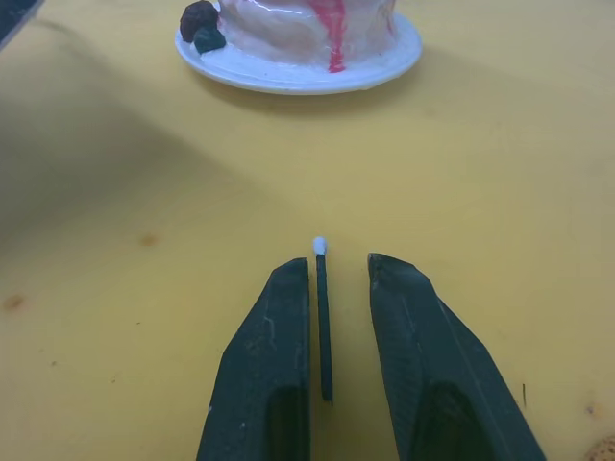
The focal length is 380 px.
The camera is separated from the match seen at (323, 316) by 4 inches.
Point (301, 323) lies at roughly 3 inches from the camera.
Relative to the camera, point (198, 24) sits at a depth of 7 inches.
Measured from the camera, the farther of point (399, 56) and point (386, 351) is point (399, 56).
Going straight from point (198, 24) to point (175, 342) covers 6 inches.
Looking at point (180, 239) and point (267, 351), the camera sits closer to point (267, 351).
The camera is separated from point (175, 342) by 4 inches.
